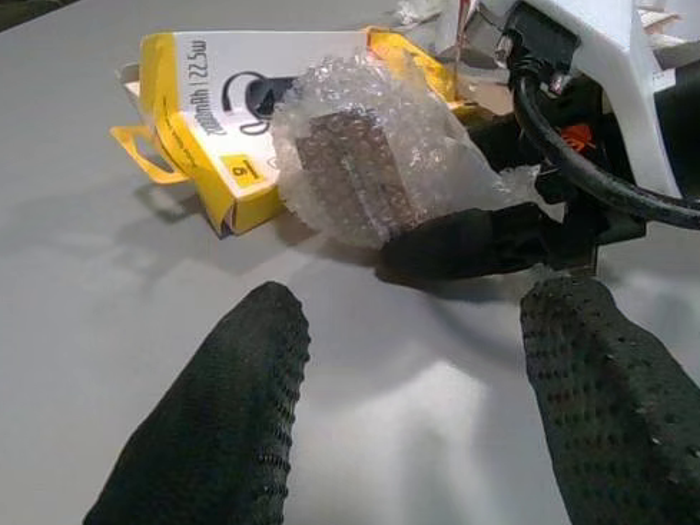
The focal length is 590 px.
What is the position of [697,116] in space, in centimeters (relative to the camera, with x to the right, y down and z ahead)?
(10.7, -4.5, 17.6)

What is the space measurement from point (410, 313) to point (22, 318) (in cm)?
17.0

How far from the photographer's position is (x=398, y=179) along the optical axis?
0.216m

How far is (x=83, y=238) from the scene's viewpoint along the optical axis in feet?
0.983

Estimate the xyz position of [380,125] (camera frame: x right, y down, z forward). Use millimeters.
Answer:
(11, -49, 209)

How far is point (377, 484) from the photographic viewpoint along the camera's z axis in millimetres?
178

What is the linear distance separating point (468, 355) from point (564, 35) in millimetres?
110

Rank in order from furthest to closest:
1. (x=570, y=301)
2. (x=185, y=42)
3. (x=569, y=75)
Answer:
(x=185, y=42), (x=569, y=75), (x=570, y=301)

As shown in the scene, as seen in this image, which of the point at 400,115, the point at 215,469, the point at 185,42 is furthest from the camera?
the point at 185,42

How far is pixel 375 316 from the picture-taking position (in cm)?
23.1

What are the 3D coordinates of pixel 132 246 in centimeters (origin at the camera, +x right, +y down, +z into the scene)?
(-10.7, -0.8, 28.9)

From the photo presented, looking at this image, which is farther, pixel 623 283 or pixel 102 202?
pixel 102 202

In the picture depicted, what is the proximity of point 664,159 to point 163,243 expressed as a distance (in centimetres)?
21.9

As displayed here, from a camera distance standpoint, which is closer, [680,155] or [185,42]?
[680,155]

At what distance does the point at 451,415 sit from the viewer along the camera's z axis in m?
0.192

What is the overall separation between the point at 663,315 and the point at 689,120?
7.4 cm

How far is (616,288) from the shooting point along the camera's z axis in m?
0.226

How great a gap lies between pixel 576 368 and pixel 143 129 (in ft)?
0.839

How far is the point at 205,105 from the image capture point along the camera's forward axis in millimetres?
295

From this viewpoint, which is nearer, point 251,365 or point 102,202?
point 251,365

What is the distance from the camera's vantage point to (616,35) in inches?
6.51

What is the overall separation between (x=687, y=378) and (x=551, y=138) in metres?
0.097

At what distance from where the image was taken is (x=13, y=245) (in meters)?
0.303
